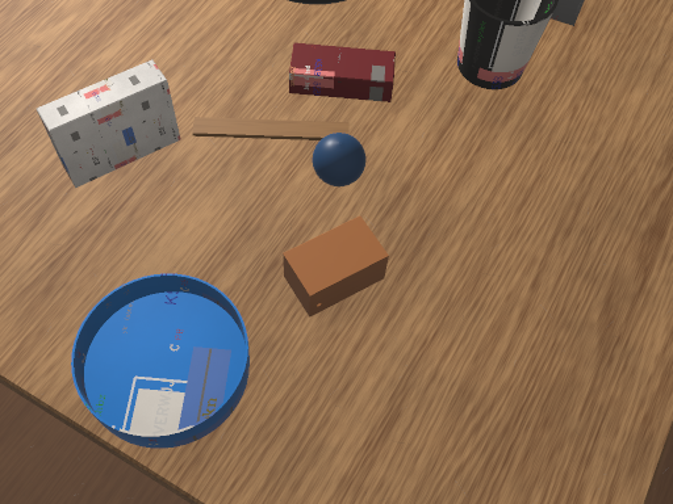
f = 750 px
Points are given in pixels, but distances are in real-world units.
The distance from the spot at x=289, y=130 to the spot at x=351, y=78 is 6.9 cm.
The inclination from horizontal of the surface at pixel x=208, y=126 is 2°.
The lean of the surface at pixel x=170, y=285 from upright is 3°.
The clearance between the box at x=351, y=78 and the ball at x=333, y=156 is 6.1 cm.
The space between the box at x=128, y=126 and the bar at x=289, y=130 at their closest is 1.1 cm.
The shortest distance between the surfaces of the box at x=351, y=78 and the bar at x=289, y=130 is 2.9 cm.
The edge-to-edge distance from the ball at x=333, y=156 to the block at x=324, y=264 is 4.2 cm.
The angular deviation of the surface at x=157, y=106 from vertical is 0°.
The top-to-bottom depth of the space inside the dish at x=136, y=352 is 2.5 cm.
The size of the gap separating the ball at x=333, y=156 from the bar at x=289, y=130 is 1.8 cm.
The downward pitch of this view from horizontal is 60°.
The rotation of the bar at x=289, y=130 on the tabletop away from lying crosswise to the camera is 1°.
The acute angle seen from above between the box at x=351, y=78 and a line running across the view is 5°.
